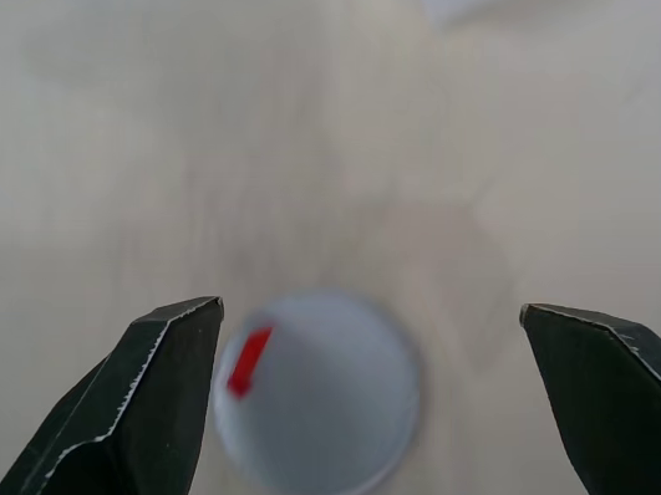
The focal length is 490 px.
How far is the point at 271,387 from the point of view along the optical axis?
122 millimetres

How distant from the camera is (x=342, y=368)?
0.406 ft

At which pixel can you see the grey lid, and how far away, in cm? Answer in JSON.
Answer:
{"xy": [316, 398], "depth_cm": 12.0}

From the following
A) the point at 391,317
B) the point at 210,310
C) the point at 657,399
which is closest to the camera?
the point at 657,399

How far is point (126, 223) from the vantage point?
0.477 ft

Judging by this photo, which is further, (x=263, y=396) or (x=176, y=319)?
(x=263, y=396)

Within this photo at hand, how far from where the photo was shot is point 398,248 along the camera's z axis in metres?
0.14

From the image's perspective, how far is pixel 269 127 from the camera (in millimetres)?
158

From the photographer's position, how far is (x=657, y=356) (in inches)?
2.69

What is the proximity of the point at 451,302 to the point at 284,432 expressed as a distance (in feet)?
0.18

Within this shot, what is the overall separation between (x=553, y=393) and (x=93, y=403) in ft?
0.25

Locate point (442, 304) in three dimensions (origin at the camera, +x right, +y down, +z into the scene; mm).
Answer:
(30, 15, 131)

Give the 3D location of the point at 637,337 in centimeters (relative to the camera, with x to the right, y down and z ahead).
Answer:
(4.6, 1.4, 7.2)

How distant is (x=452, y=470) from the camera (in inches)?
4.38

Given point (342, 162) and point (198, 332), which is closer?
point (198, 332)

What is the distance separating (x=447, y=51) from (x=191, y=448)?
0.14 m

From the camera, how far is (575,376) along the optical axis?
8.2cm

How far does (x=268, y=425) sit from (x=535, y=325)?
66 millimetres
